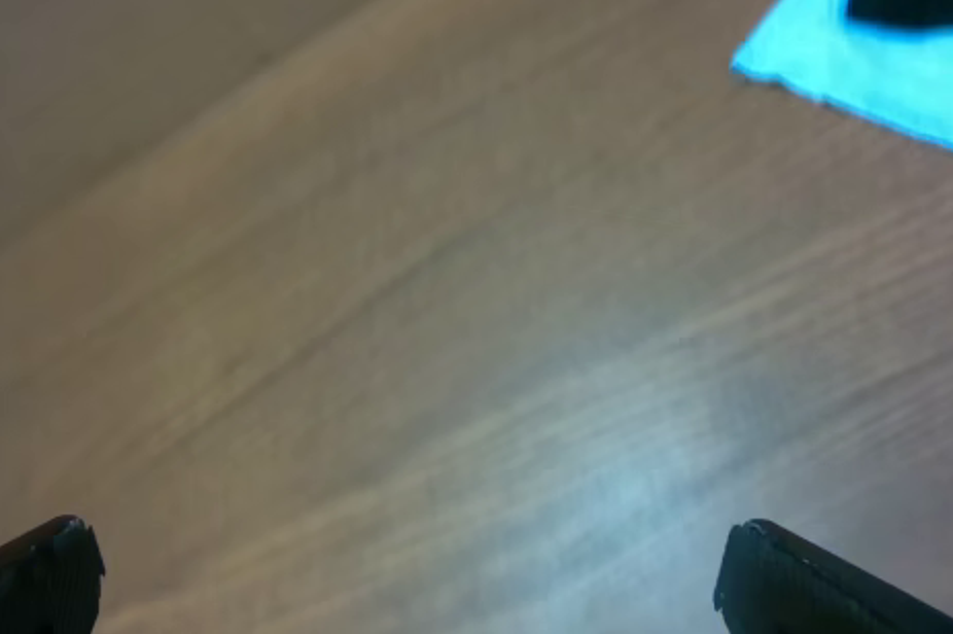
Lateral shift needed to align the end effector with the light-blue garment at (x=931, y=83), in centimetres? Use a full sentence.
The side offset from the fingertips to the light-blue garment at (x=931, y=83) works out to 26.8 centimetres to the right.

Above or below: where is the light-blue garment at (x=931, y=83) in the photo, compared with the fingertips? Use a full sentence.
In the photo, the light-blue garment at (x=931, y=83) is above the fingertips.

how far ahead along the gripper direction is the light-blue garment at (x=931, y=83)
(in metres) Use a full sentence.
The approach-axis offset between the TCP and the light-blue garment at (x=931, y=83) is 0.290 metres.

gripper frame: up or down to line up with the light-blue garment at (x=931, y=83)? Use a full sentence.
To aim directly at the light-blue garment at (x=931, y=83), the end effector must shift, in its own frame, up.

